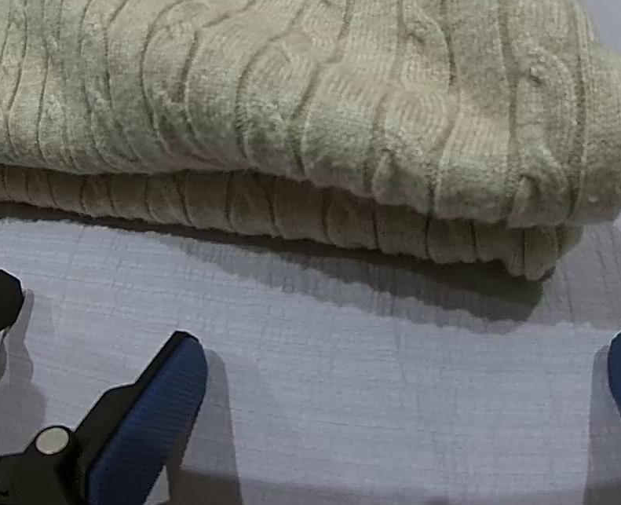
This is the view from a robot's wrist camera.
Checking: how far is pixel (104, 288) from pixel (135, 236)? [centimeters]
2.0 centimeters
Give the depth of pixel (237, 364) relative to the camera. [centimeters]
12.3 centimeters
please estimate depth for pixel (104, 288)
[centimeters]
14.1 centimeters
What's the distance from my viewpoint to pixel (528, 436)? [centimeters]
10.1 centimeters
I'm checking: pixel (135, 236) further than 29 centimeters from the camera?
no
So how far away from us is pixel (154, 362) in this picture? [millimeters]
102 millimeters
